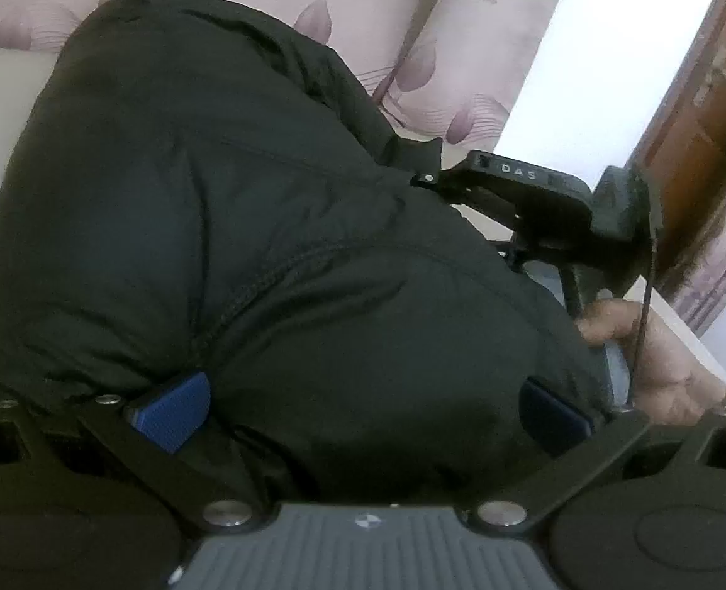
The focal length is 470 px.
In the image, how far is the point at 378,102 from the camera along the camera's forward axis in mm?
644

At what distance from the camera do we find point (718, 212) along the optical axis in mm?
1000

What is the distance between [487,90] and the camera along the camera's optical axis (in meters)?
0.672

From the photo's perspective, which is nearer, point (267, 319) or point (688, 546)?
point (688, 546)

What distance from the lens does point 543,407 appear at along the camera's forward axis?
11.9 centimetres

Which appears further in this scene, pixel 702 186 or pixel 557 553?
pixel 702 186

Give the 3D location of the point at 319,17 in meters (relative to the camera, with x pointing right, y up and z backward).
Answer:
(-0.057, 0.358, -0.526)

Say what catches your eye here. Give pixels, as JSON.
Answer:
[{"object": "black puffy jacket", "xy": [258, 224]}]

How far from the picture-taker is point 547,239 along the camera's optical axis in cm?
29.6

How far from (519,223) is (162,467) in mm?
274

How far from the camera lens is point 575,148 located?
0.834m

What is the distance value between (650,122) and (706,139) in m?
0.251

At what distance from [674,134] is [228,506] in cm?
116.7

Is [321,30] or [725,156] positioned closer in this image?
[321,30]

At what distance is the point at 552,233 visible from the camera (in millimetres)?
291

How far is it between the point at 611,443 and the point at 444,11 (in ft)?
1.965

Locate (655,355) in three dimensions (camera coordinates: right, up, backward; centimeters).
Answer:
(18.0, -4.0, -24.6)

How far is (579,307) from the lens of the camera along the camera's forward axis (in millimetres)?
273
